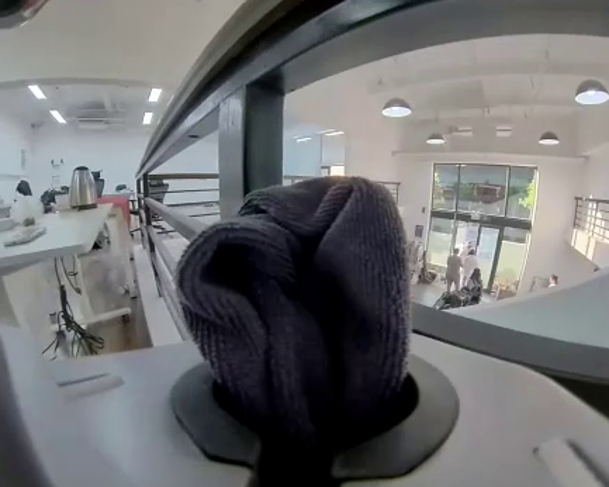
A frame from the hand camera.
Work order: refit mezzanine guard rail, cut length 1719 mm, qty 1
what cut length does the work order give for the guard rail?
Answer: The cut length is 1719 mm.
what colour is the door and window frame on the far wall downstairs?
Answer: The frame is black.
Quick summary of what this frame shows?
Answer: A bunched-up dark cloth sits right in front of the camera on an upper level with a desk to the left, overlooking a bright white hall with people near tall glass doors.
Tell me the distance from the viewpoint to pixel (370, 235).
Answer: I'd say 8.8 centimeters.
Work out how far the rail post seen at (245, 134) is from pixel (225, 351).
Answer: It's about 13.5 centimeters.
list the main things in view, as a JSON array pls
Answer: ["dark ribbed cloth", "metal flask", "white desk", "cables", "railing", "pendant lamps", "ceiling lights", "glass doors", "people"]
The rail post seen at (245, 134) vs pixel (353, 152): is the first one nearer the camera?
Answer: yes
